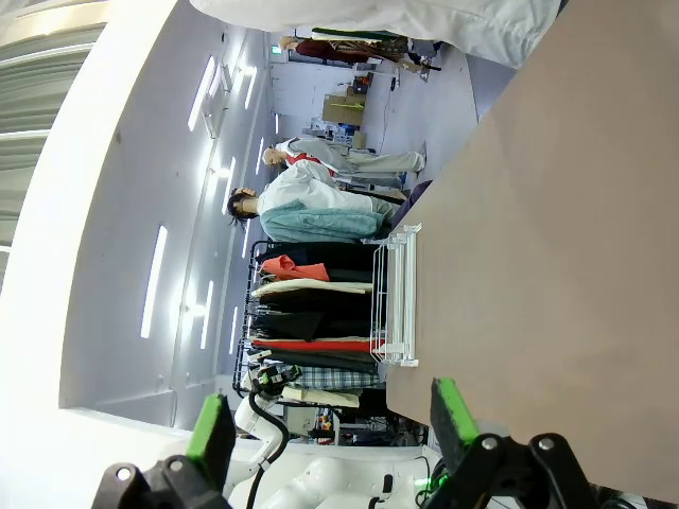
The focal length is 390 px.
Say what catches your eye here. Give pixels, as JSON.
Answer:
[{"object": "dispenser", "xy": [395, 298]}]

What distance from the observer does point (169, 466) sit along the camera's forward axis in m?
0.088

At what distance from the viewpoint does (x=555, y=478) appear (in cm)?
7.4

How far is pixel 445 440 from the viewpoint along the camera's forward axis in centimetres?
11.2

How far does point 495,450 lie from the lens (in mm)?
89

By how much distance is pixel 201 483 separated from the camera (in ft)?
0.276

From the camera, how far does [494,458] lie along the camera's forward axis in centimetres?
8.6
